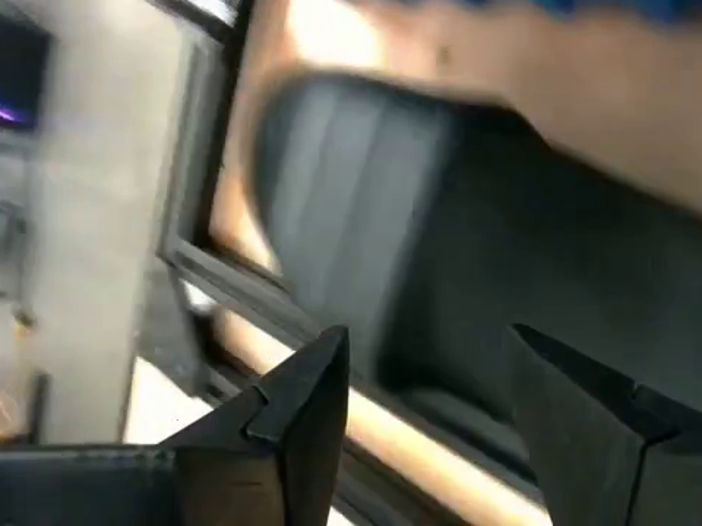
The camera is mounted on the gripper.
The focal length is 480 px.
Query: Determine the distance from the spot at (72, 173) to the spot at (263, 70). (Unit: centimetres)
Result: 216.4 cm
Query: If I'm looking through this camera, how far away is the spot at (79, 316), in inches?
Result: That's 82.2 in.
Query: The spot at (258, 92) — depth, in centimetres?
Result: It's about 24.1 cm away.
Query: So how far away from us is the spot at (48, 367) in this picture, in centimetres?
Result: Looks like 228.3 cm.
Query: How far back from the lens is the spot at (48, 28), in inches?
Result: I'd say 84.5 in.
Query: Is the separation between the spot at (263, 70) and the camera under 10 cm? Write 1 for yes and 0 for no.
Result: 0
